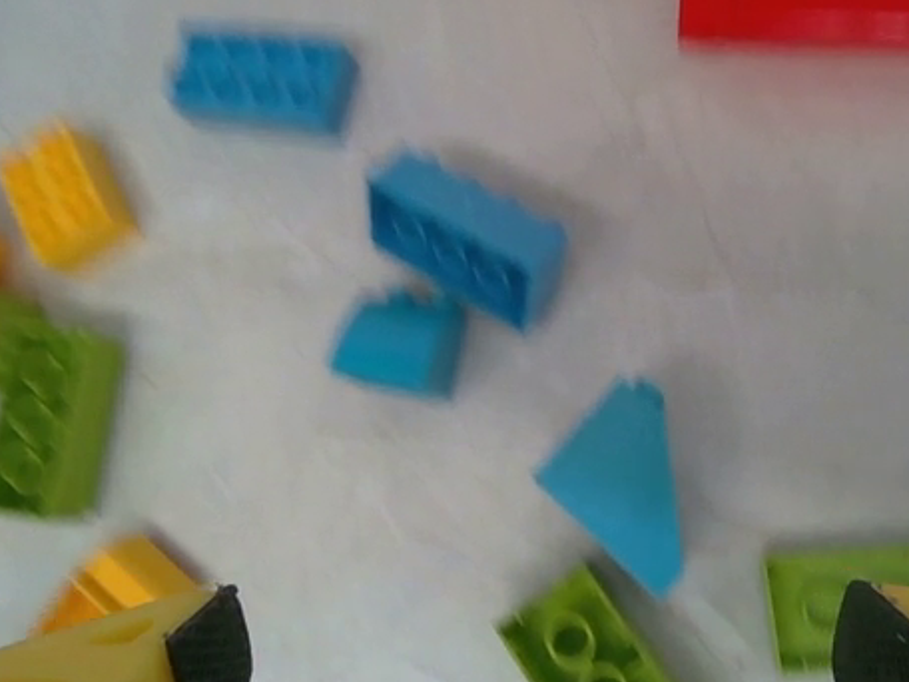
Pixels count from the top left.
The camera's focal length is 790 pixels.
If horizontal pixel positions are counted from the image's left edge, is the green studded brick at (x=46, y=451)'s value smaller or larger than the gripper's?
Smaller
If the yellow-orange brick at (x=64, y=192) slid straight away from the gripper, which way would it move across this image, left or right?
Left
